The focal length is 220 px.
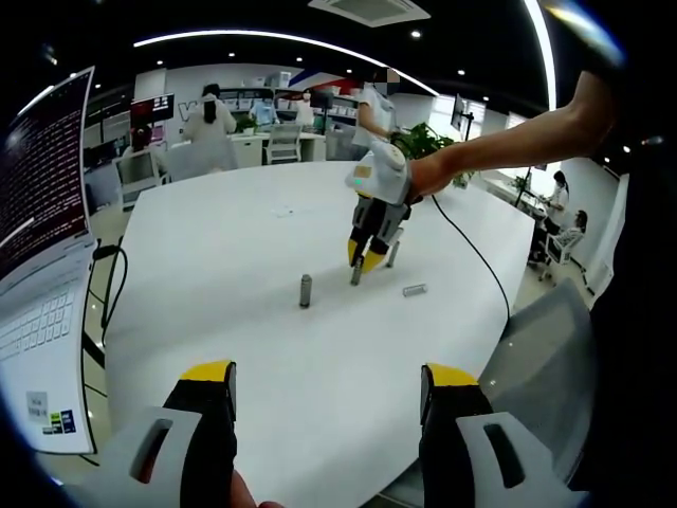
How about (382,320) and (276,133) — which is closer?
(382,320)

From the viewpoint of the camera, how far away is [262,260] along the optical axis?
0.416 metres

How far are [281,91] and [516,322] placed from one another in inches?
244.75

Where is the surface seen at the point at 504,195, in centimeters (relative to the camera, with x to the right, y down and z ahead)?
(263.7, -106.8, 259.0)

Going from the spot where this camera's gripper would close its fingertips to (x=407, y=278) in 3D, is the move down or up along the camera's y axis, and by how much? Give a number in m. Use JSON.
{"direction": "up", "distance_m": 0.030}

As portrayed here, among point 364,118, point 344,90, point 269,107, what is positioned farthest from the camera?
point 344,90

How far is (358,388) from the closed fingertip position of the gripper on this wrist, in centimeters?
15.6

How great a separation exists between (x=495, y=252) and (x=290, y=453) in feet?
2.469

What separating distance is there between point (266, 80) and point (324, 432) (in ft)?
20.706

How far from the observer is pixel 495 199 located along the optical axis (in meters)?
1.377

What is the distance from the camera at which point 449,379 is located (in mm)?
85

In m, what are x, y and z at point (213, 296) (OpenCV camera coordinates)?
(-0.195, 0.053, 0.324)

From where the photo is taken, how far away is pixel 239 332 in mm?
281

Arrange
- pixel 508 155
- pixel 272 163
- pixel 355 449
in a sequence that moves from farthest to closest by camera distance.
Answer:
pixel 272 163 > pixel 508 155 > pixel 355 449

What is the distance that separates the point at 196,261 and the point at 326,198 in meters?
0.473

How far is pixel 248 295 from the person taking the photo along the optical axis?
0.340 metres

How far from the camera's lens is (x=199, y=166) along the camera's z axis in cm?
101.6

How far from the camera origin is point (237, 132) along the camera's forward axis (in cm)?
304.8

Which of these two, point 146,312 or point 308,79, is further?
point 308,79

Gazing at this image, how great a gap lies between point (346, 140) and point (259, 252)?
3078 millimetres

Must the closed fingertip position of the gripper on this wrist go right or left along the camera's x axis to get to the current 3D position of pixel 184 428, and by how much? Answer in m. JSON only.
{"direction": "left", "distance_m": 0.052}

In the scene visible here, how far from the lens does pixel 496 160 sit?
0.781ft

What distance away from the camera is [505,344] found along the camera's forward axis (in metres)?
0.333

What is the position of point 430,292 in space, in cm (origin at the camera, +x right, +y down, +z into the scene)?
(18.6, 5.4, 40.0)

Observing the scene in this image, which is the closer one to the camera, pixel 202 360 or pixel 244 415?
pixel 244 415

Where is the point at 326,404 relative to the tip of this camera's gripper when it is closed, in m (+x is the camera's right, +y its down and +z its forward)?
(-0.011, 0.101, 0.103)

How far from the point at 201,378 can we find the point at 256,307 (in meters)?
0.254
